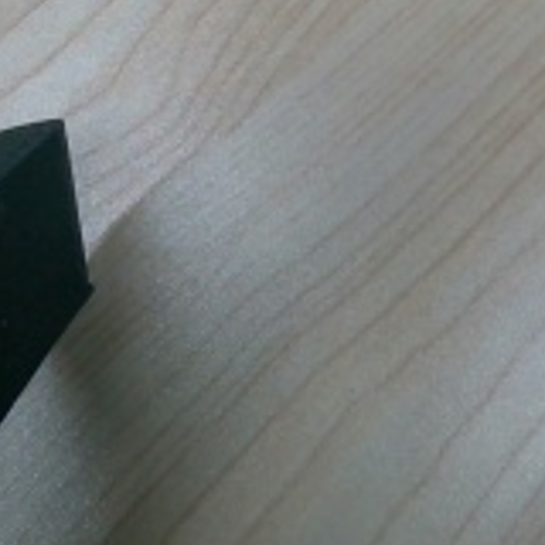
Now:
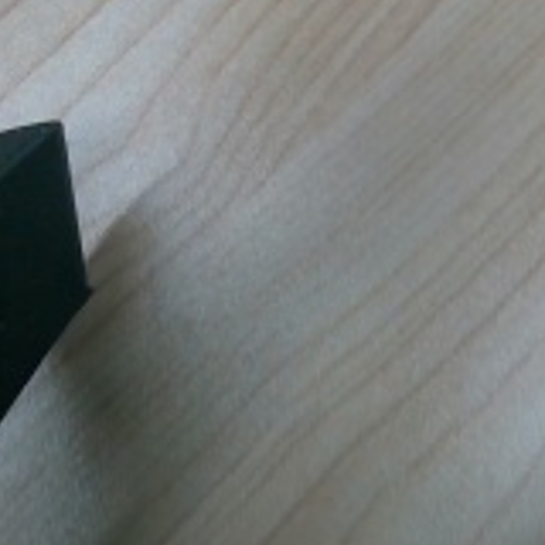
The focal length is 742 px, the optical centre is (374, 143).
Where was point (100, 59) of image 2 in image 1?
[85, 10]
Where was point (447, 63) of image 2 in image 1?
[418, 10]
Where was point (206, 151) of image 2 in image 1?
[185, 94]
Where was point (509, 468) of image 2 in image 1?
[474, 385]
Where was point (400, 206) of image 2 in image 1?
[371, 143]
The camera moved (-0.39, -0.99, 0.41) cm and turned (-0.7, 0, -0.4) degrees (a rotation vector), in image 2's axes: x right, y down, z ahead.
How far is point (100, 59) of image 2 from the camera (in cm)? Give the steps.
Match in image 1: (85, 10)
Lens distortion: small
Corrected for the turn = (85, 10) rotated by (0.7, 0, 0.4) degrees = (85, -1)
Disparity in y = -1 - 59 = -60 px
Pixels from centre = -1 - 143 = -144 px
Depth = (focal length · move down - pixels from centre · move ahead) / disparity = (742 · (-0.99) - (-144) · 0.41) / (-60) = (-734.58 - (-59.04)) / (-60) = -675.54 / (-60) = 11.3 cm
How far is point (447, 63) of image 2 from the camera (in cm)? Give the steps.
Match in image 1: (418, 10)
Lens distortion: small
Corrected for the turn = (418, 10) rotated by (0.7, 0, 0.4) degrees = (419, 1)
Disparity in y = 1 - 63 = -62 px
Pixels from centre = 1 - 143 = -142 px
Depth = (focal length · move down - pixels from centre · move ahead) / disparity = (742 · (-0.99) - (-142) · 0.41) / (-62) = (-734.58 - (-58.22)) / (-62) = -676.36 / (-62) = 10.9 cm
